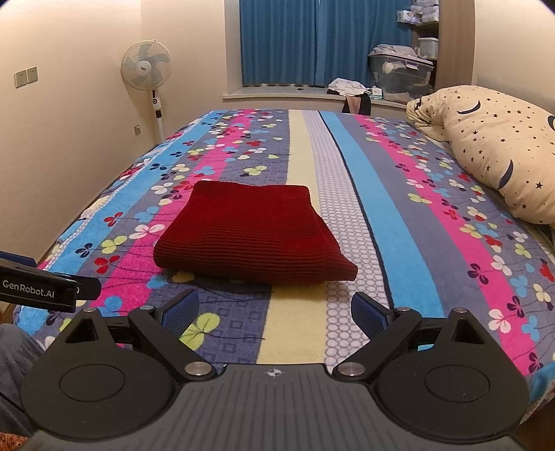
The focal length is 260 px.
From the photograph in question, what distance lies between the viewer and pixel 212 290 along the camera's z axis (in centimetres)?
41.8

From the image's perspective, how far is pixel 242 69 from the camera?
91.94 inches

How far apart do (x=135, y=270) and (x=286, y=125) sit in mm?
1067

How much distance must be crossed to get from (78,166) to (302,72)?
2219 millimetres

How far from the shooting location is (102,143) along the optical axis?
148.4 cm

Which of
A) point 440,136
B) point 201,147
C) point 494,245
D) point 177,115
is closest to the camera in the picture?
point 494,245

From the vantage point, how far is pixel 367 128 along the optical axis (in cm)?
129.6

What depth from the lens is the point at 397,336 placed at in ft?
0.23

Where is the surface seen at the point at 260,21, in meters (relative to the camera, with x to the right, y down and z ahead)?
(-0.143, -2.145, 1.993)

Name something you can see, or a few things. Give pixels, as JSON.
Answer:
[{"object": "clear storage bin", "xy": [399, 76]}]

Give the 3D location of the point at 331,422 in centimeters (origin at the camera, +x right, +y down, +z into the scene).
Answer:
(1.1, 3.7, 4.0)

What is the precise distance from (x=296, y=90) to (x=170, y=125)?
1200 millimetres

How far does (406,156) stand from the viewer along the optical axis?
0.98 metres

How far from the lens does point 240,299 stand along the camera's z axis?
0.40 meters

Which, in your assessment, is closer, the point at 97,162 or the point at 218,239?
the point at 218,239

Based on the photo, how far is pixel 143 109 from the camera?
1.88 m

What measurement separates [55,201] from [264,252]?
4.826ft

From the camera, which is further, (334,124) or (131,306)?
(334,124)
